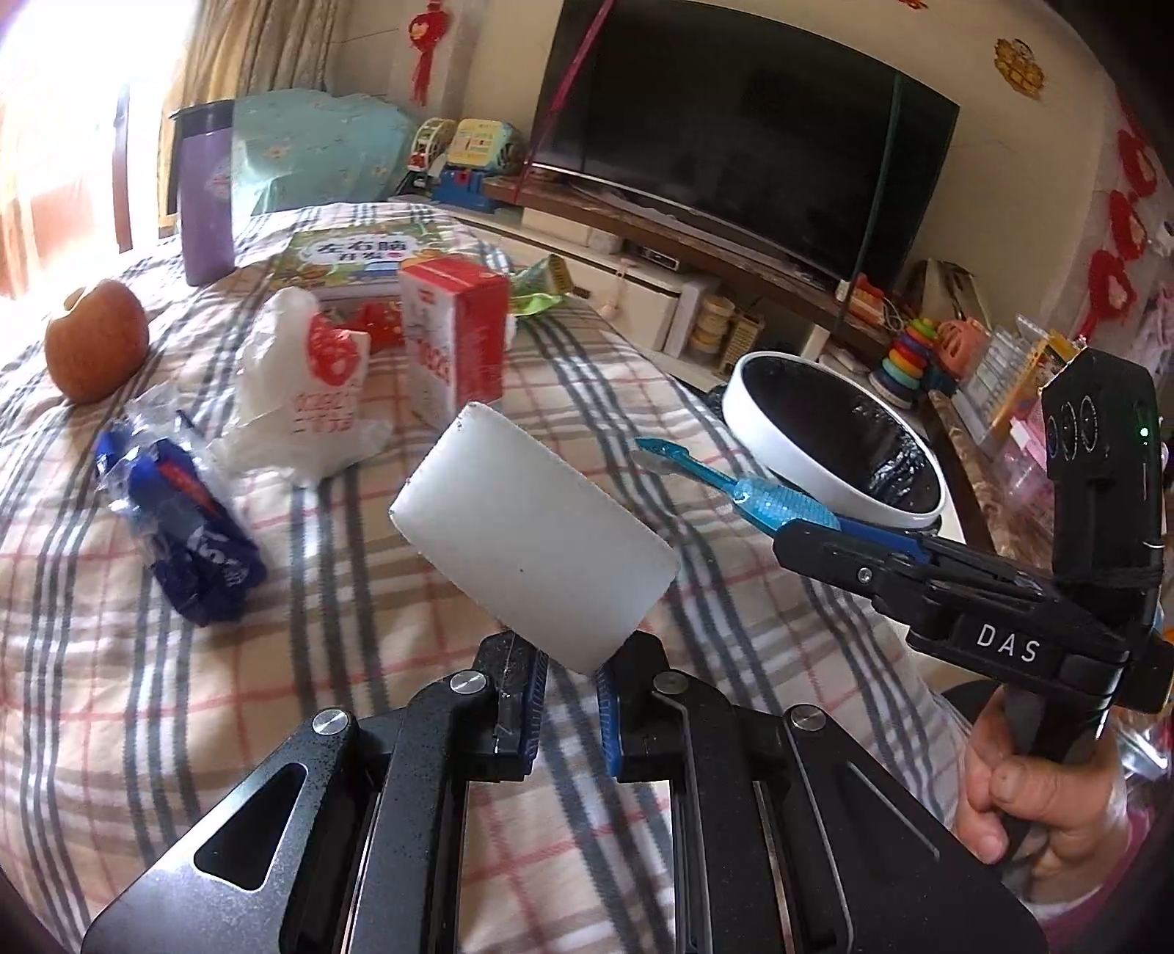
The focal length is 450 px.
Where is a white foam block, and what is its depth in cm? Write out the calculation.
Location: (540, 548)
Edges: (425, 458), (638, 623)
Span in pixels = √((638 − 425)² + (623 − 458)²) = 269 px
Actual span ≈ 4.7 cm
Distance from the camera = focal length × actual span ÷ span in pixels = 450 × 4.7 ÷ 269 = 7.9 cm
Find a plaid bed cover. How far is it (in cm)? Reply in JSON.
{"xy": [577, 866], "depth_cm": 10.3}
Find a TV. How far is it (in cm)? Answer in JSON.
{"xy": [748, 127], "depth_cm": 88.6}
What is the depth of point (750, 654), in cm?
17.5
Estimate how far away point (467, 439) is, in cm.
7.7
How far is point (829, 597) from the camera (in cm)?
20.3
